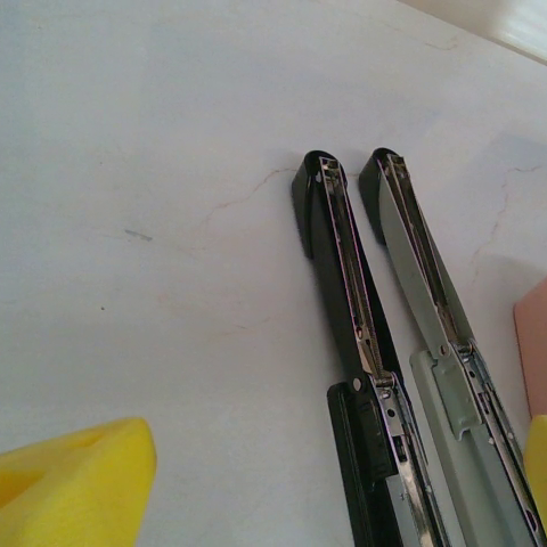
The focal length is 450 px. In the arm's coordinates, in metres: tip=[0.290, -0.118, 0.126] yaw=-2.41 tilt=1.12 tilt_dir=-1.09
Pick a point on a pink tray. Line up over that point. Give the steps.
Pink tray: at (537, 343)
Where the gripper would land: (210, 507)
Offset right in the image ≈ 0.188 m
Offset up in the image ≈ 0.100 m
Image right, in the arm's axes = (cos(yaw), sin(yaw)) = (cos(-2.41), sin(-2.41)) = (-0.744, -0.668)
Image up, in the arm's axes = (-sin(yaw), cos(yaw)) = (0.668, -0.744)
Move = offset right × image right + offset up × image up = 0.188 × (-0.744, -0.668) + 0.100 × (0.668, -0.744) = (-0.073, -0.200) m
Target = tip + move = (0.290, -0.118) + (-0.073, -0.200) = (0.217, -0.318) m
Distance to move = √((-0.073)² + (-0.200)²) = 0.213 m
Lined up already (within 0.02 m)? 0.213 ≥ 0.02, so no
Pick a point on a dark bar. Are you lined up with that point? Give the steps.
Dark bar: at (343, 286)
Where the gripper would land: (210, 507)
Offset right in the image ≈ 0.046 m
Offset up in the image ≈ 0.101 m
Image right, in the arm's axes = (cos(yaw), sin(yaw)) = (cos(-2.41), sin(-2.41)) = (-0.744, -0.668)
Image up, in the arm's axes = (-sin(yaw), cos(yaw)) = (0.668, -0.744)
Move = offset right × image right + offset up × image up = 0.046 × (-0.744, -0.668) + 0.101 × (0.668, -0.744) = (0.033, -0.106) m
Target = tip + move = (0.290, -0.118) + (0.033, -0.106) = (0.323, -0.224) m
Distance to move = √(0.033² + (-0.106)²) = 0.111 m
Lined up (within 0.02 m)? 0.111 ≥ 0.02, so no
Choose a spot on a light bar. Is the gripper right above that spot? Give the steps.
Light bar: at (417, 262)
Where the gripper would land: (210, 507)
Offset right in the image ≈ 0.094 m
Offset up in the image ≈ 0.129 m
Image right, in the arm's axes = (cos(yaw), sin(yaw)) = (cos(-2.41), sin(-2.41)) = (-0.744, -0.668)
Image up, in the arm's axes = (-sin(yaw), cos(yaw)) = (0.668, -0.744)
Move = offset right × image right + offset up × image up = 0.094 × (-0.744, -0.668) + 0.129 × (0.668, -0.744) = (0.016, -0.159) m
Target = tip + move = (0.290, -0.118) + (0.016, -0.159) = (0.306, -0.277) m
Distance to move = √(0.016² + (-0.159)²) = 0.160 m
Lined up (within 0.02 m)? 0.160 ≥ 0.02, so no
